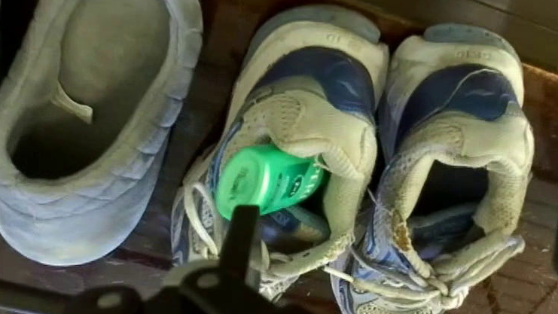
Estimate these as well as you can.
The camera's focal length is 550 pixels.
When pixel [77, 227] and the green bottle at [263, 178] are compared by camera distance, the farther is pixel [77, 227].
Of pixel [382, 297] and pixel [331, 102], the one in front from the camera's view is pixel [331, 102].
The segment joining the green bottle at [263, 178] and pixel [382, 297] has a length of 16.2 cm.
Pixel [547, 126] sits 38.0 cm from the camera.
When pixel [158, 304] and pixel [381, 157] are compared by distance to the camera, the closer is pixel [158, 304].
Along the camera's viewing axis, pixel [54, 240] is 37.9 cm out.
